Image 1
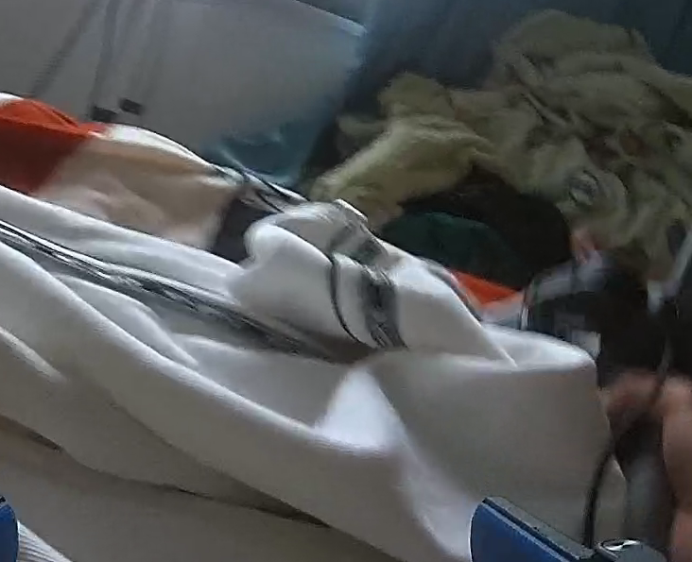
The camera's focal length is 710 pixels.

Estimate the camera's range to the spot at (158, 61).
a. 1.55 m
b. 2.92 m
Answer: a. 1.55 m
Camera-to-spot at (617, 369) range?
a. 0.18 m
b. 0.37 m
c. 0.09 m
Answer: b. 0.37 m
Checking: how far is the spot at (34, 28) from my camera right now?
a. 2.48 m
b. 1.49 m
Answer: b. 1.49 m
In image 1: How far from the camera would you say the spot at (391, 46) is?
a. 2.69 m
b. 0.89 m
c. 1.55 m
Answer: c. 1.55 m
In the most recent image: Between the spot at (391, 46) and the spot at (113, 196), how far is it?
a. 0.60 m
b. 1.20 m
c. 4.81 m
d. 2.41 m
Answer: b. 1.20 m
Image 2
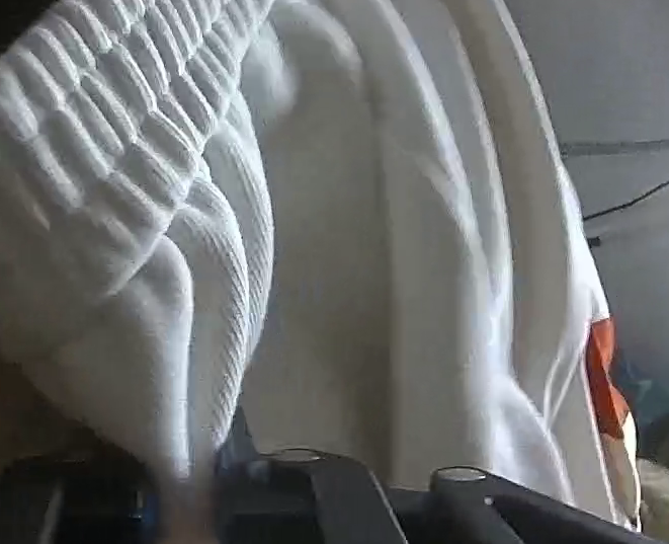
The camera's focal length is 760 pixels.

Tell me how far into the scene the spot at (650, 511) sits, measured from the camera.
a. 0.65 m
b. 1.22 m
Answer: b. 1.22 m
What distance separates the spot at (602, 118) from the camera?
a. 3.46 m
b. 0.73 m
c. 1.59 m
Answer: c. 1.59 m
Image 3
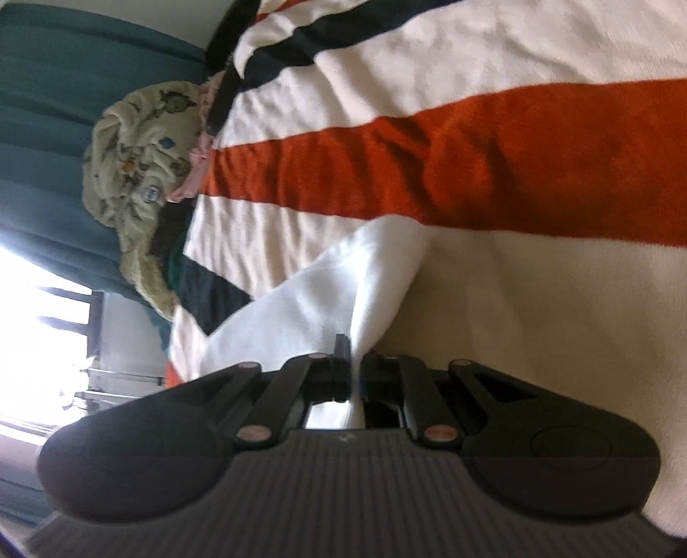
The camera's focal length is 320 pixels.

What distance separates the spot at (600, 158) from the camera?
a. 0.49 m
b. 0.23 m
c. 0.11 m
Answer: c. 0.11 m
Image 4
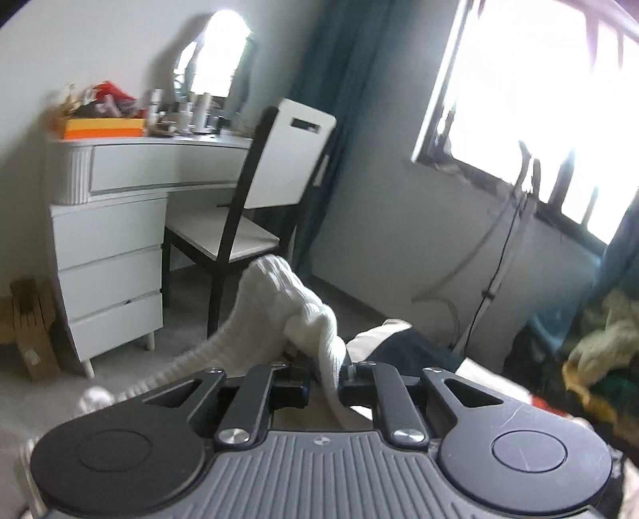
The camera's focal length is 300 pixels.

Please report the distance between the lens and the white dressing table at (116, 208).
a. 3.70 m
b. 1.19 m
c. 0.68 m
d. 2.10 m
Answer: c. 0.68 m
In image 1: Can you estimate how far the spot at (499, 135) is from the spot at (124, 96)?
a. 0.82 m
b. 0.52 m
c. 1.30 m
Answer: a. 0.82 m
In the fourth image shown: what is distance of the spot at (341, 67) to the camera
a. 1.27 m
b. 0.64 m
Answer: a. 1.27 m
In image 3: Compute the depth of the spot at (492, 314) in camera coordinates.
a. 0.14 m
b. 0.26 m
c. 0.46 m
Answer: a. 0.14 m
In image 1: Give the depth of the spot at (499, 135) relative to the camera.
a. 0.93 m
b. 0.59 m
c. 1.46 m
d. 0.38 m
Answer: c. 1.46 m
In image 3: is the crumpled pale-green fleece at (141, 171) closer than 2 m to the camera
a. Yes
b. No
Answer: a. Yes
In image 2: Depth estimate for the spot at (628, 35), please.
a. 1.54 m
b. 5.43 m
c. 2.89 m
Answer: a. 1.54 m
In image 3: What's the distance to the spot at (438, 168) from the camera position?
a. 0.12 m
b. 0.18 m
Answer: b. 0.18 m
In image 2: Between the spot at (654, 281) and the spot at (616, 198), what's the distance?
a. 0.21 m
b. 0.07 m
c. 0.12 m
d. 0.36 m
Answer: a. 0.21 m
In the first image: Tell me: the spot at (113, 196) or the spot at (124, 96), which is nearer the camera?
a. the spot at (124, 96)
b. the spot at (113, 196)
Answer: b. the spot at (113, 196)
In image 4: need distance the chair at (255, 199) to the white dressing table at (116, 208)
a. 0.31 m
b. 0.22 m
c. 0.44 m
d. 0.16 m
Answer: c. 0.44 m
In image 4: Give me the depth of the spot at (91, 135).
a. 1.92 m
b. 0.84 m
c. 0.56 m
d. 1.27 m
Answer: c. 0.56 m
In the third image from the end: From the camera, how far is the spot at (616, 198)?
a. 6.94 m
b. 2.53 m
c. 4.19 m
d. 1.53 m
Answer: d. 1.53 m
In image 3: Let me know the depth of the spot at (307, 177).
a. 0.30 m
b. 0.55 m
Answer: a. 0.30 m
